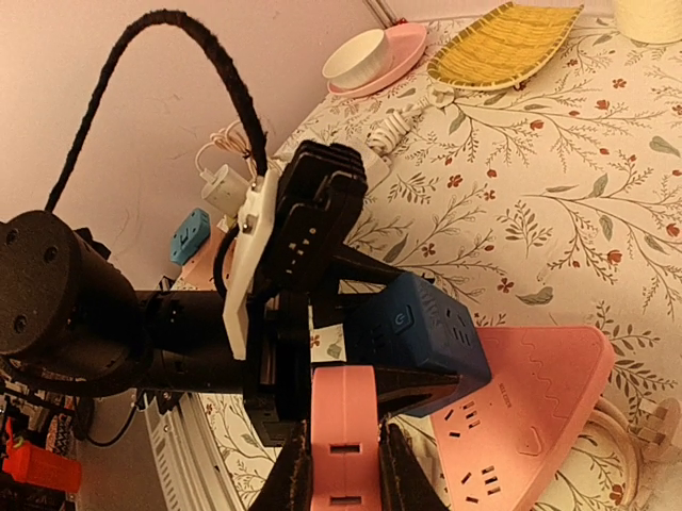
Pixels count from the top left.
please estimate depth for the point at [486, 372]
18.6 cm
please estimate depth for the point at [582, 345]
15.4 cm
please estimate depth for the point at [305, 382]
15.4 cm
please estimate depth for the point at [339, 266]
19.9 cm
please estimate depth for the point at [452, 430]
19.1 cm
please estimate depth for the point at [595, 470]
15.3 cm
